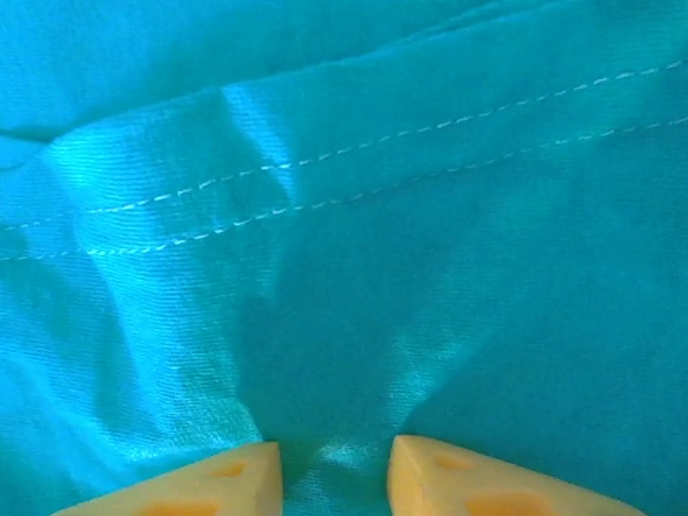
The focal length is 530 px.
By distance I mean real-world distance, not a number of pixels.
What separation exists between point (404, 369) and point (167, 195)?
0.046 m

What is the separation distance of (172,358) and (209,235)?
2.2 centimetres

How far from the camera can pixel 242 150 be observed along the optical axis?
0.082 m

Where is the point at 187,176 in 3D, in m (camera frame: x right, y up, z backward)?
(-0.024, 0.013, -0.082)

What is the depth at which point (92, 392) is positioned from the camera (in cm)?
9.0

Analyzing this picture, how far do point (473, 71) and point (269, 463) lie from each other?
0.066 m

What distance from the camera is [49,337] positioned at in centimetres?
9.0

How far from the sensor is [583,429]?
0.281 feet

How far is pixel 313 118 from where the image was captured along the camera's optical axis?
0.080m

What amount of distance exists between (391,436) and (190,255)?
44mm

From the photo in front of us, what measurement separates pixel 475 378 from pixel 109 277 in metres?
0.063

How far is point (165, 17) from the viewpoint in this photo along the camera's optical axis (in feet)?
0.274

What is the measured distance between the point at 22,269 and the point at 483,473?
0.082 metres

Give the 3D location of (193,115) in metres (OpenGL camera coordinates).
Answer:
(-0.023, 0.022, -0.081)

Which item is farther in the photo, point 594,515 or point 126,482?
point 126,482

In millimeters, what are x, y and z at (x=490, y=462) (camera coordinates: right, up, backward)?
(22, -30, -79)

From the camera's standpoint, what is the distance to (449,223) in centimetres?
8.3

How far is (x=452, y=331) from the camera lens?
84mm

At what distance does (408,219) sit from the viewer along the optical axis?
83mm

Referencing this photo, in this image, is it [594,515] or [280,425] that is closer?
[594,515]
